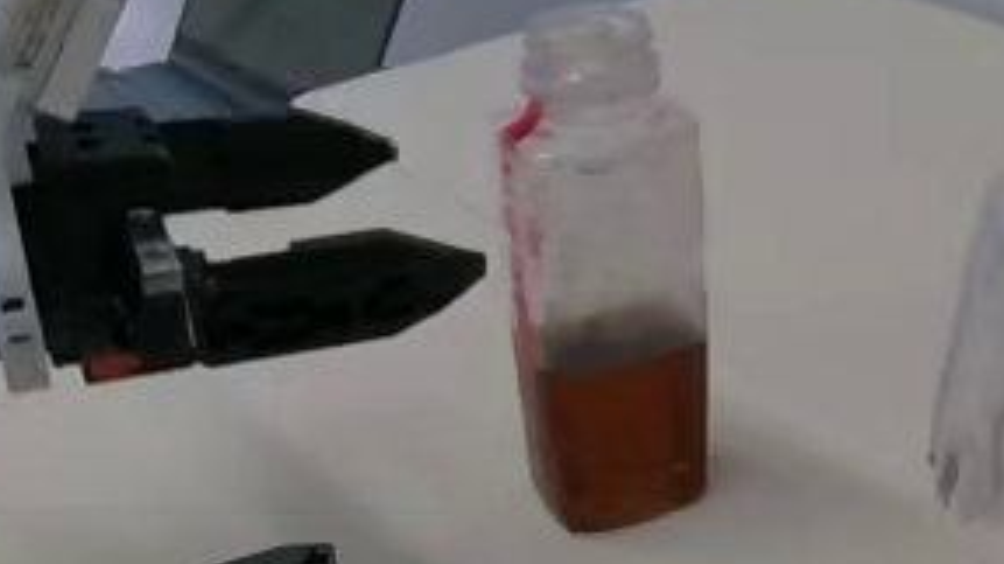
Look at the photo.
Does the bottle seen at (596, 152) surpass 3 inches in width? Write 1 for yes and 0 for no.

0

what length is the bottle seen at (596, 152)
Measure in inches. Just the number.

6.2

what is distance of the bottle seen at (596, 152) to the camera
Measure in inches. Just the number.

14.2

